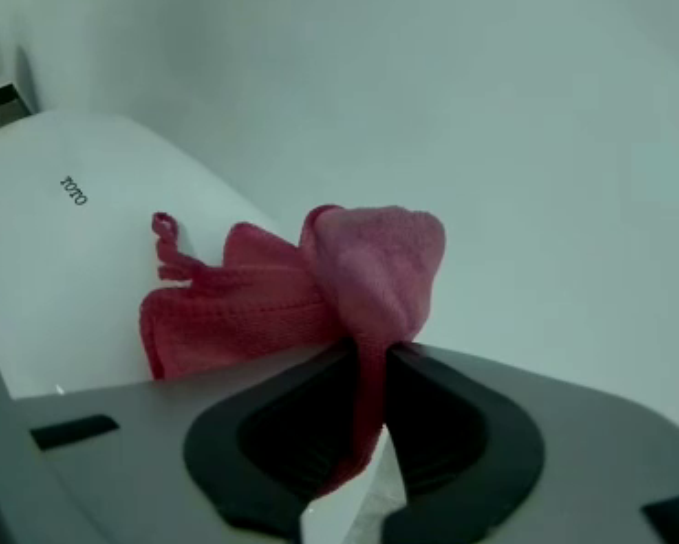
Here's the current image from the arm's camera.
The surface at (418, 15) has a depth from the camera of 14.3 centimeters.
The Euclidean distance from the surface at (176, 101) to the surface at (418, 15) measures 33.4 centimeters.
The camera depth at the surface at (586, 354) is 29.5 centimeters.
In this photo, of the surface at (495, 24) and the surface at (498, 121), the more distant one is the surface at (498, 121).
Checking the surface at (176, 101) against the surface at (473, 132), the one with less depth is the surface at (473, 132).
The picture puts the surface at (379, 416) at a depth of 11.4 centimeters.
